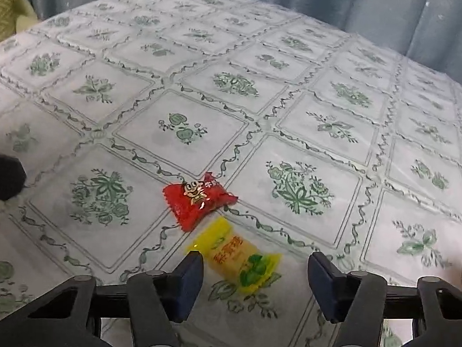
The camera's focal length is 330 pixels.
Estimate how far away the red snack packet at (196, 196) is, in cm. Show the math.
Actual size: about 3.3 cm
Endpoints: (172, 212), (218, 183)
Size in pixels = sqrt((218 - 172)^2 + (212 - 183)^2) = 54 px
Distance = focal length * actual size / size in pixels = 330 * 3.3 / 54 = 20.2 cm
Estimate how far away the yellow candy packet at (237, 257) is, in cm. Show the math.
Actual size: about 4.6 cm
Endpoints: (201, 233), (268, 278)
Size in pixels = sqrt((268 - 201)^2 + (278 - 233)^2) = 81 px
Distance = focal length * actual size / size in pixels = 330 * 4.6 / 81 = 18.7 cm
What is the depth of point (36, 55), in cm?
30.7
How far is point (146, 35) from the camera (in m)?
0.373
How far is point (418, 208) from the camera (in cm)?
23.8
